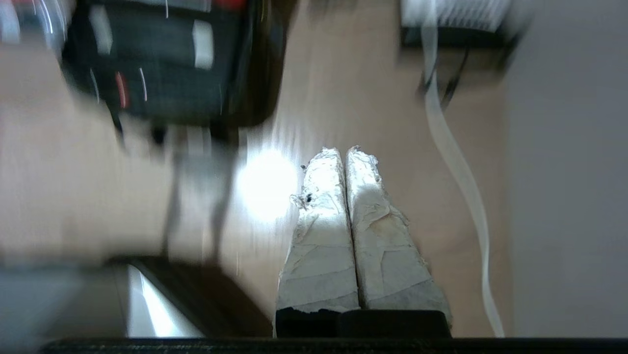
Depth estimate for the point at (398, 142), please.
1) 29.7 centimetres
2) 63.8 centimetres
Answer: 2)
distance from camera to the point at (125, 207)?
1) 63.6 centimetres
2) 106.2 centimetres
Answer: 1)
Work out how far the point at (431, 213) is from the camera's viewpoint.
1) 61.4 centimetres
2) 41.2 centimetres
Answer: 1)
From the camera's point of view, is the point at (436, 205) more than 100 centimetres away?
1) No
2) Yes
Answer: 1)
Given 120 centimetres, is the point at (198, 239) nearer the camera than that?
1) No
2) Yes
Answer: 2)
